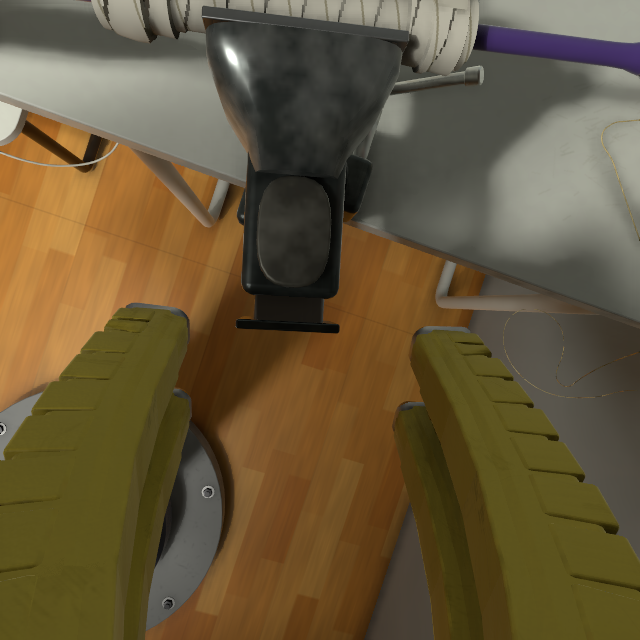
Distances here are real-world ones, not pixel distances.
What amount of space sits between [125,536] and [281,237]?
10.2 cm

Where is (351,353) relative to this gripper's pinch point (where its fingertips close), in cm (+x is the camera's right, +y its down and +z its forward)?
(7.7, 5.4, 83.2)

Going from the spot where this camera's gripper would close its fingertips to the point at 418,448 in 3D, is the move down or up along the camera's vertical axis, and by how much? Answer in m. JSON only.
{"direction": "down", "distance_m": 0.019}

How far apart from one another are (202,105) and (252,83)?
0.140 metres

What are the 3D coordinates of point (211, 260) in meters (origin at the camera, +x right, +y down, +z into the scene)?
(-0.231, -0.126, 0.938)

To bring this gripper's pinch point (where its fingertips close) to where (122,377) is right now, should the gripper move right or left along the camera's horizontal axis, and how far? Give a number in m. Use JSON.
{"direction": "left", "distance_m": 0.037}

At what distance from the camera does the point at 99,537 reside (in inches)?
2.58

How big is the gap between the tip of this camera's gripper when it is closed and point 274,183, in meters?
0.066

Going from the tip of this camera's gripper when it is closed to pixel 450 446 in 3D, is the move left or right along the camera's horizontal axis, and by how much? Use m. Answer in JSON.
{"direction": "right", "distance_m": 0.038}

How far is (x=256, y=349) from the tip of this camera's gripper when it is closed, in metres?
0.822

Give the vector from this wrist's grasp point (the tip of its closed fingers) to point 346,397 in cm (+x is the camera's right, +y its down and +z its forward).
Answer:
(6.6, 15.2, 83.5)

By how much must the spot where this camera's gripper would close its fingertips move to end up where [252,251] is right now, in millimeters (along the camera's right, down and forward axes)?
(-16, -44, 7)

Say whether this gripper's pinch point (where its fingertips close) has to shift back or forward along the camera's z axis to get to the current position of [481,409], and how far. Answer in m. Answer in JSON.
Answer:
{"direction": "back", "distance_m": 0.041}

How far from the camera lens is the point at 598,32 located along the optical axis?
0.895 ft

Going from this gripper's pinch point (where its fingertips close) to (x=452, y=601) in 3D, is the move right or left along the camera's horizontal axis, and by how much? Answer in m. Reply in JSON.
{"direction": "right", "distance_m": 0.035}

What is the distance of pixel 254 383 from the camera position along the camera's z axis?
0.959 m

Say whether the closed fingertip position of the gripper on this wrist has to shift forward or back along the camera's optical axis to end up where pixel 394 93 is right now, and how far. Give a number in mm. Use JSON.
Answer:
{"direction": "forward", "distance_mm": 75}

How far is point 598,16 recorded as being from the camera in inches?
10.72

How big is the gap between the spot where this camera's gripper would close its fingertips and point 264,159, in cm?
7.4
